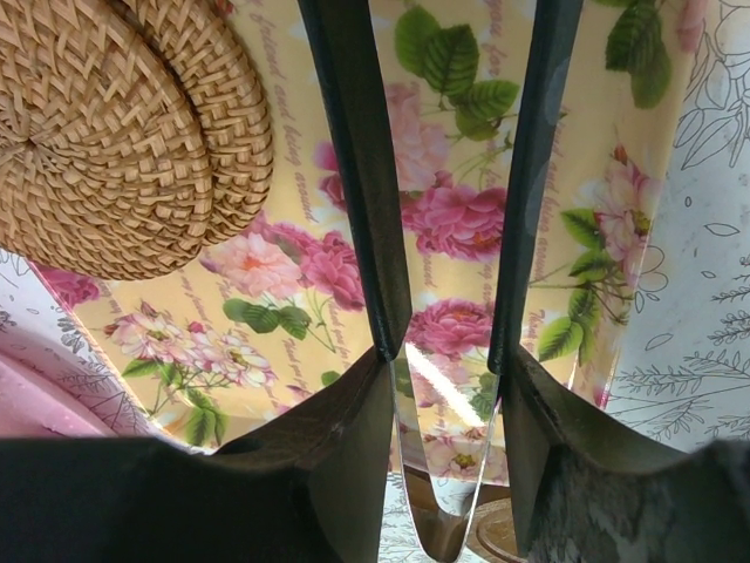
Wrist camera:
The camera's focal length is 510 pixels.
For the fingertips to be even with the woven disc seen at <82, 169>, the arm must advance 4.1 cm.
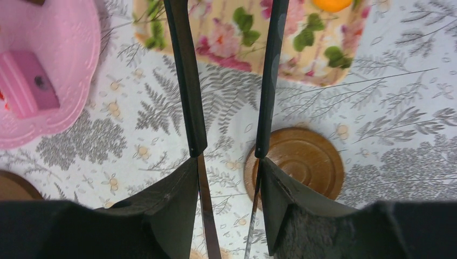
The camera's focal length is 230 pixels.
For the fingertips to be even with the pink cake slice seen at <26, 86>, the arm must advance 10.3 cm.
